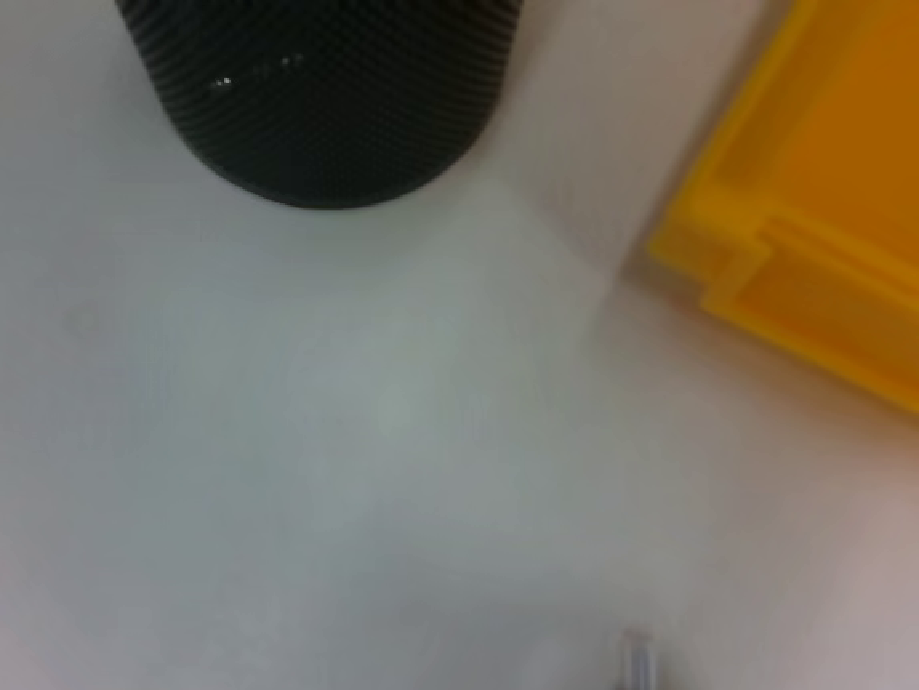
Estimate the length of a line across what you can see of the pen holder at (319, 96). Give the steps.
Actual span ≈ 6.8 cm
Edges: (162, 104), (495, 104)
Span in the image = 495 - 162 = 333 px
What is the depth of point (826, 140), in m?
0.211
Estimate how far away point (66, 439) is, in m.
0.199
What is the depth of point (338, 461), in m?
0.200
